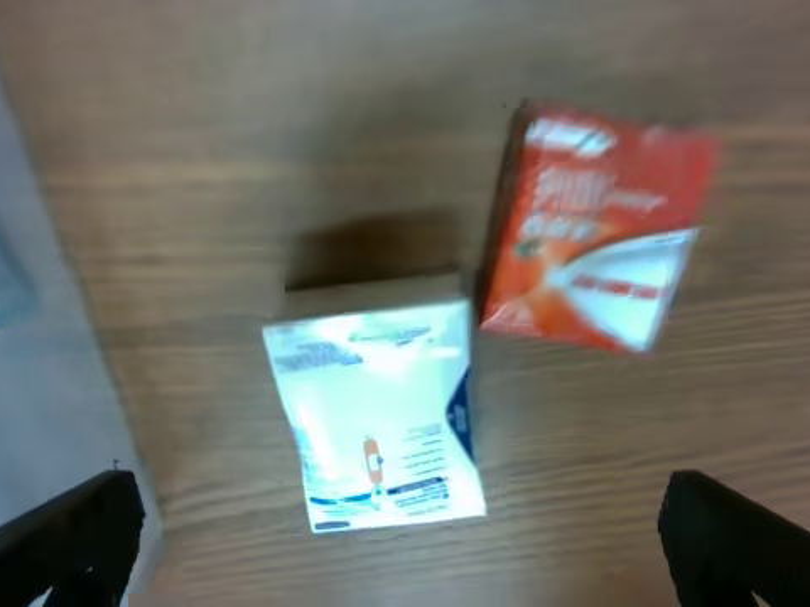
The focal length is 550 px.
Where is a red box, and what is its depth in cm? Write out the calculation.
Location: (606, 177)
Endpoints: (578, 341), (616, 122)
Apparent size = √((616 - 578)² + (341 - 122)²) = 222 px
Actual size ≈ 8.4 cm
Depth = focal length · actual size / apparent size = 550 · 8.4 / 222 = 20.8 cm
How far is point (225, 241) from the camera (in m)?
0.237
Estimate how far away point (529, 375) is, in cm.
26.1
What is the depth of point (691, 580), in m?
0.086
